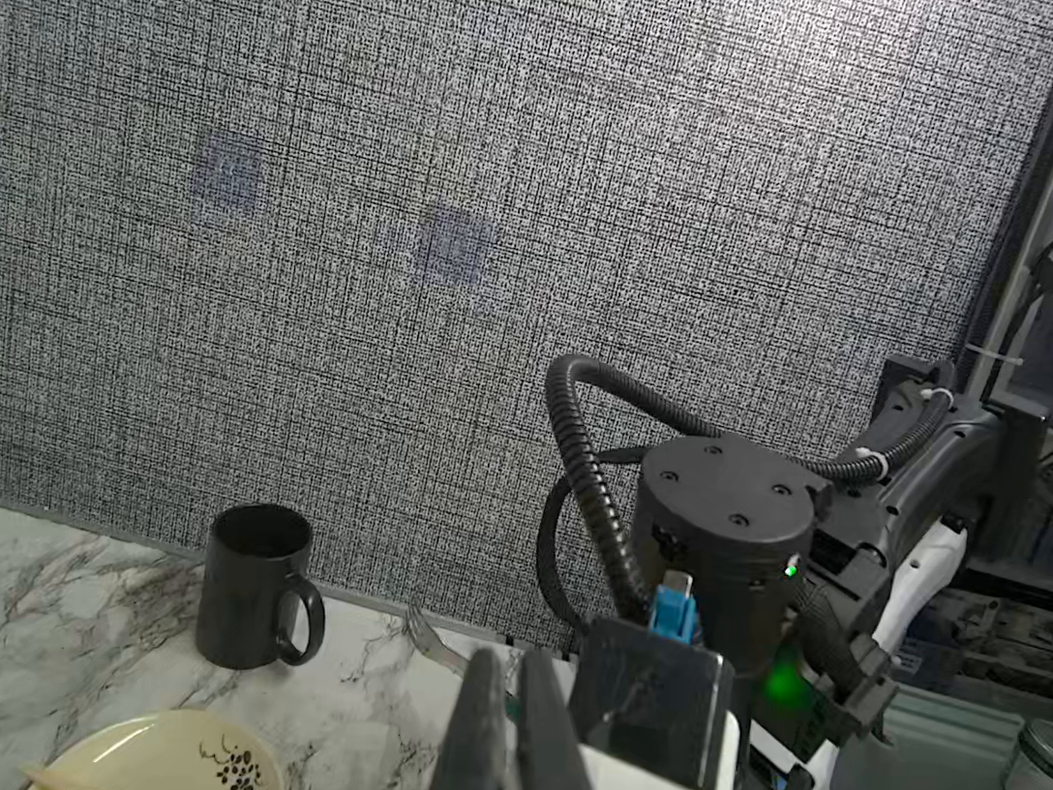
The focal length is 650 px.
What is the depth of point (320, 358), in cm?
66.2
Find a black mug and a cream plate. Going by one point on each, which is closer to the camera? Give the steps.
Black mug: pixel (257, 581), depth: about 50.0 cm
Cream plate: pixel (187, 767), depth: about 42.2 cm
Compare the depths: 42.2 < 50.0
Closer to the camera: cream plate
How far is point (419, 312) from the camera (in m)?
0.649
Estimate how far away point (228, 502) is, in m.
0.695
